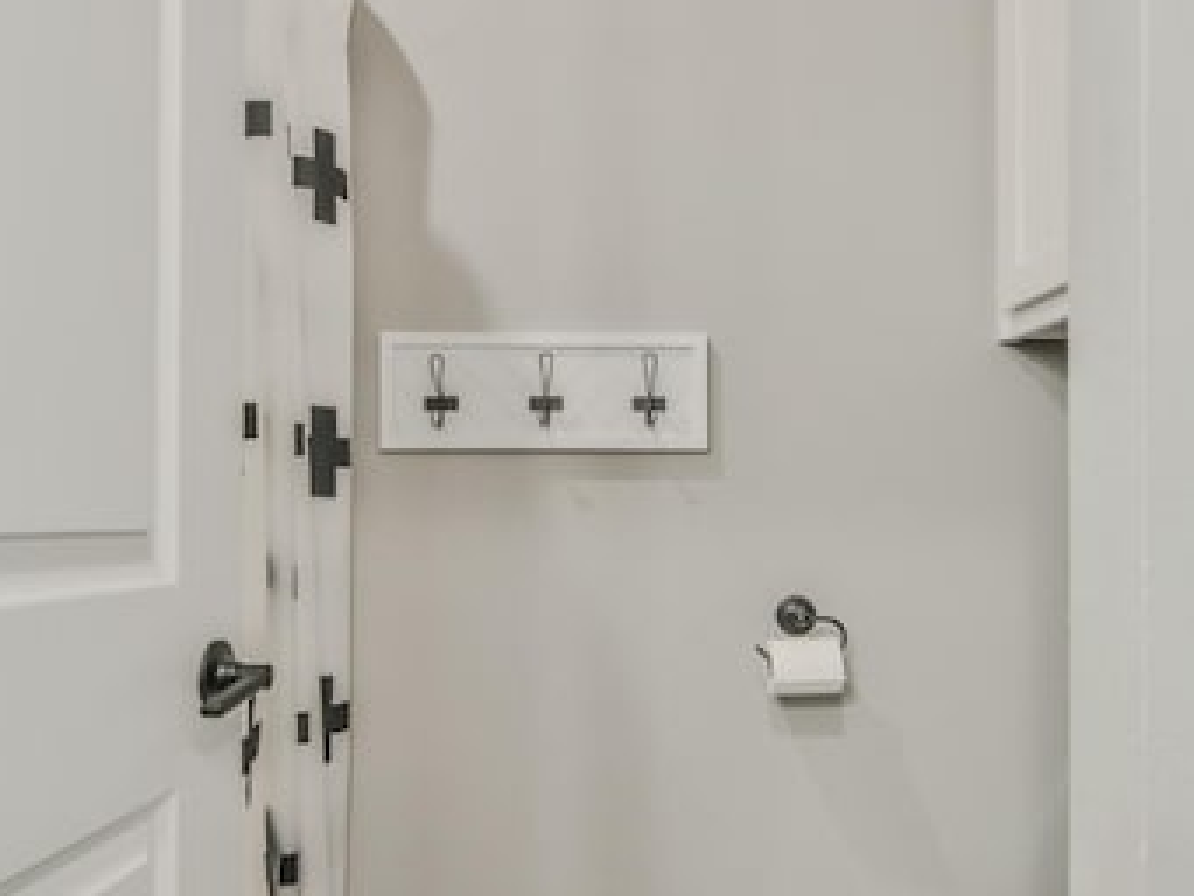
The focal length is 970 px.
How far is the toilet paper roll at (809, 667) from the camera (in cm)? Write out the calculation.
Edge pixels: (759, 650), (846, 650)
Actual size ≈ 14.4 cm
Size in the image = 846 - 759 = 87 px
Distance from the camera = focal length * actual size / size in the image = 970 * 14.4 / 87 = 160.6 cm
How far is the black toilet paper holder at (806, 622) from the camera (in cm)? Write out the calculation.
Edge pixels: (773, 615), (848, 629)
Actual size ≈ 13.4 cm
Size in the image = sqrt((848 - 773)^2 + (629 - 615)^2) = 76 px
Distance from the camera = focal length * actual size / size in the image = 970 * 13.4 / 76 = 171.0 cm
